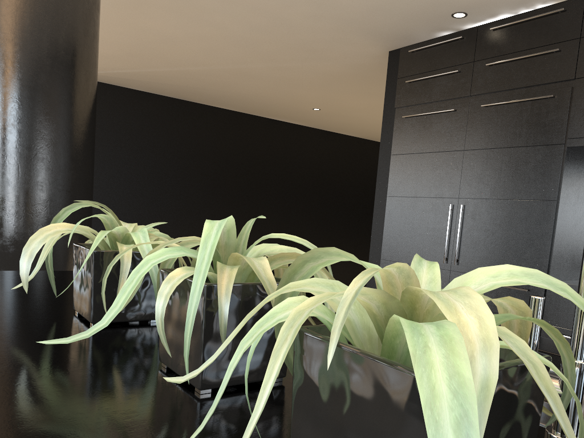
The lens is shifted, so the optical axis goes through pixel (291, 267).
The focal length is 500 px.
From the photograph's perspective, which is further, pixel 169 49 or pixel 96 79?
pixel 169 49

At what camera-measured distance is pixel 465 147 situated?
3.60 m

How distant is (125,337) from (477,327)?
0.73 meters

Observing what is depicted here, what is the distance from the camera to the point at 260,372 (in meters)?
0.71

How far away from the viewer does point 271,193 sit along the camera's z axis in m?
7.82

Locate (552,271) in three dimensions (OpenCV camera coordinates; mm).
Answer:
(1628, 25, 3142)

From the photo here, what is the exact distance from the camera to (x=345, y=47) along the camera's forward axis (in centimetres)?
422

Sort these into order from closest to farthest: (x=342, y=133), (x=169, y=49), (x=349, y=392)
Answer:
(x=349, y=392)
(x=169, y=49)
(x=342, y=133)

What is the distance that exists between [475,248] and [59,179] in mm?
2669

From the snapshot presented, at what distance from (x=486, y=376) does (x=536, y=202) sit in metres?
3.25

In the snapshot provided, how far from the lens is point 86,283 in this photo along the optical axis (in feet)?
3.19

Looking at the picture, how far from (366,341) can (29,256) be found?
696mm

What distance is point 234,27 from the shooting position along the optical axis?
396 centimetres

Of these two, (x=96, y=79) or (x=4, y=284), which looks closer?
(x=4, y=284)

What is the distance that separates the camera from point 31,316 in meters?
1.00

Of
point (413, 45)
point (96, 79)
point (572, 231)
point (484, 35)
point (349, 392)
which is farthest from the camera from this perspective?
point (413, 45)

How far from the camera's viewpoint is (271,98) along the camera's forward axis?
20.8ft

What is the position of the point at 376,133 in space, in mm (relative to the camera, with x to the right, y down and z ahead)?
(1375, -2177, 8174)

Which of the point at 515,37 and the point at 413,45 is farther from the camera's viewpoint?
the point at 413,45

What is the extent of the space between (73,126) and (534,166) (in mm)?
2730

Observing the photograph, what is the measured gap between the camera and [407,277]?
1.27 ft

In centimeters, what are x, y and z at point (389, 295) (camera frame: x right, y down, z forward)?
(7, 2, 38)

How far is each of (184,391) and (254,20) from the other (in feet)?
12.2
